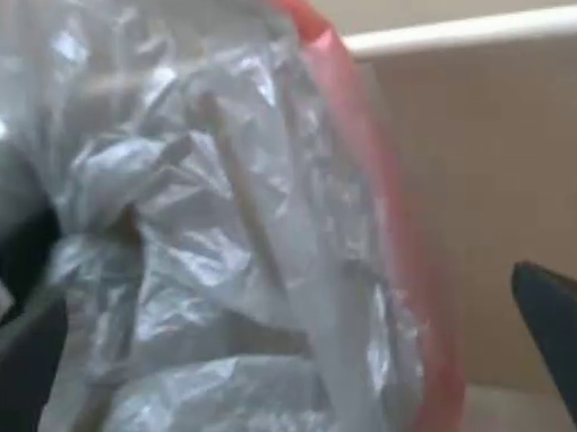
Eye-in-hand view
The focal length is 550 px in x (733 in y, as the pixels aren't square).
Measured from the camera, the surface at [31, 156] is 19 centimetres away.
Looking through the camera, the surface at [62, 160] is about 18 centimetres away.
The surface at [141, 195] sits 17 centimetres from the camera.
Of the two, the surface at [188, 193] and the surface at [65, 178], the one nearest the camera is the surface at [188, 193].
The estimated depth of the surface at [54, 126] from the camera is 18 centimetres.
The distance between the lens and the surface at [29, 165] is 19 centimetres.
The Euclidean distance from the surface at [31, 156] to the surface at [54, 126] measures 2 centimetres.
